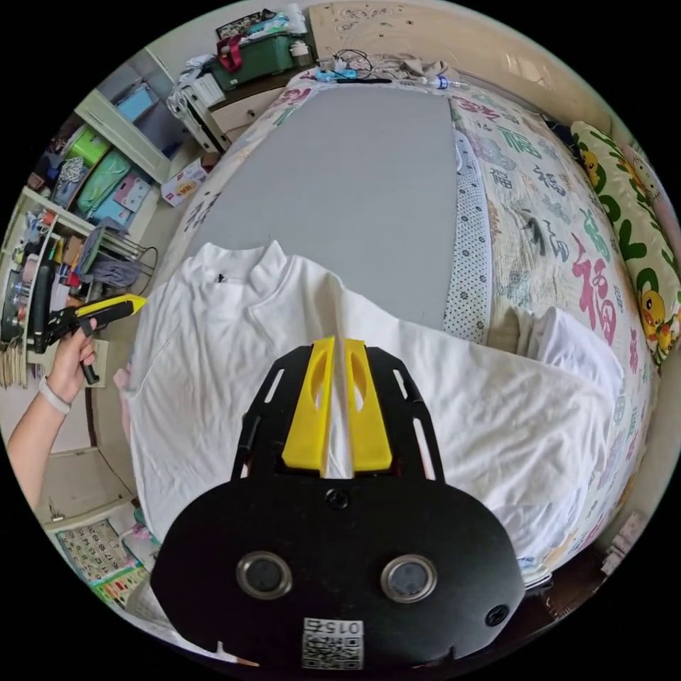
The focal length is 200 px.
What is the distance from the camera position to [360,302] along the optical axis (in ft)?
0.719

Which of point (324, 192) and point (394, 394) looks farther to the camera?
point (324, 192)

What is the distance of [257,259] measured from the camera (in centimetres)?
26.7

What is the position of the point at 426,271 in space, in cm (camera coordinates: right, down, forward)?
(10.3, -8.4, 22.3)

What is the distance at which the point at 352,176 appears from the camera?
264 millimetres

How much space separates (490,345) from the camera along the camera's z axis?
0.200 meters

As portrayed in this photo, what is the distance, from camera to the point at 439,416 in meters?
0.199

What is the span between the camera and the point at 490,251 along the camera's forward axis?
0.213 metres

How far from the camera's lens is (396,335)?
216mm

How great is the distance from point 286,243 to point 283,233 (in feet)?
0.068

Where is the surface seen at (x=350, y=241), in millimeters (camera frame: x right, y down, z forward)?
(13, -129, 245)

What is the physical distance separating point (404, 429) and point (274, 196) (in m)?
0.379

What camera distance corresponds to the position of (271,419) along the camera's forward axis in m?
0.071

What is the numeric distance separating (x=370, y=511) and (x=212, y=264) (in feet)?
1.218

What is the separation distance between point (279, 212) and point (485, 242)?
0.308 metres

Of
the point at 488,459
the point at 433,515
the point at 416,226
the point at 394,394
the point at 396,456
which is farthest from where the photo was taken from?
the point at 416,226

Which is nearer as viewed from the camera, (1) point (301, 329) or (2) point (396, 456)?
(2) point (396, 456)

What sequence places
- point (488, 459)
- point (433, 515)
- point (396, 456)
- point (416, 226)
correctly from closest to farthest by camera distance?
point (433, 515)
point (396, 456)
point (488, 459)
point (416, 226)

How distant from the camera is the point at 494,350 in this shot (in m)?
0.195

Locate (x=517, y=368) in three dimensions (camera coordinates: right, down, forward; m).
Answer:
(0.203, 0.031, 0.176)

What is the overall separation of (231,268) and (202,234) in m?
0.138

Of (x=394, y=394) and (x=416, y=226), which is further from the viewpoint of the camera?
(x=416, y=226)

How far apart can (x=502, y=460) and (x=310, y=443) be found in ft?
0.775
